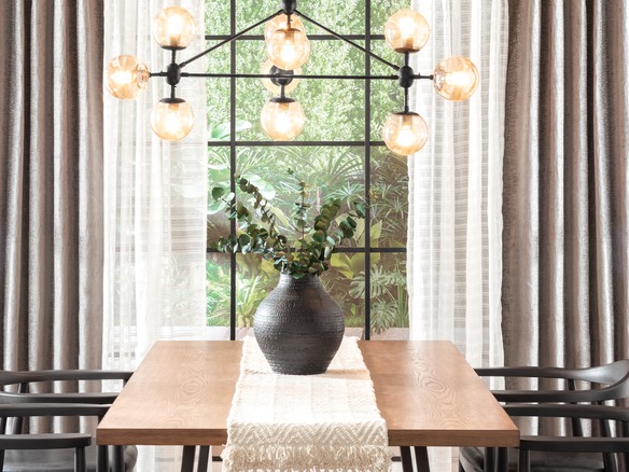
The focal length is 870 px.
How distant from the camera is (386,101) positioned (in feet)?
21.8

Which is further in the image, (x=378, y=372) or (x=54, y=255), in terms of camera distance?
(x=54, y=255)

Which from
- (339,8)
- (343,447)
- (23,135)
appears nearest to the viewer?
(343,447)

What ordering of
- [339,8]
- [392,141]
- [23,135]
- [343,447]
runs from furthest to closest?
[339,8]
[23,135]
[392,141]
[343,447]

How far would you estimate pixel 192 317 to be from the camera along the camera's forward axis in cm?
343

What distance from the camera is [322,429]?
195cm

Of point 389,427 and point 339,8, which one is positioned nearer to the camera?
point 389,427

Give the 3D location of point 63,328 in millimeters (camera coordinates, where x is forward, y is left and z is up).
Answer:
(3338, 967, -354)

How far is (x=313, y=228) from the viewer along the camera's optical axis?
95.6 inches

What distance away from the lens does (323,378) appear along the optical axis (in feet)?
7.91

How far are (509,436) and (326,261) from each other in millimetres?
780

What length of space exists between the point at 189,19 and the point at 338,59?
4748 millimetres

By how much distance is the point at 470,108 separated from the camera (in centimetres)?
337

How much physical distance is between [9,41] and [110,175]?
2.11 ft

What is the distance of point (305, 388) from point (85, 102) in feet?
5.37

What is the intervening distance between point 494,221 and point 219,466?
63.5 inches

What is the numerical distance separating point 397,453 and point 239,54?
12.4 ft

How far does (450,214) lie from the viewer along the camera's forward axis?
11.1 ft

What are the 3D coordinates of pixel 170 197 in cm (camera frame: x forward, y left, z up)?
(340, 56, 15)

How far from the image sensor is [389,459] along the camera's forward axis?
1924mm

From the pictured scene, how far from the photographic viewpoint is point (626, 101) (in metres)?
3.34

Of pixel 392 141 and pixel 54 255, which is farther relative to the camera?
pixel 54 255

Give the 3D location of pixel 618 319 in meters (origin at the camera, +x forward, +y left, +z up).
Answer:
(3.41, -1.19, -0.33)
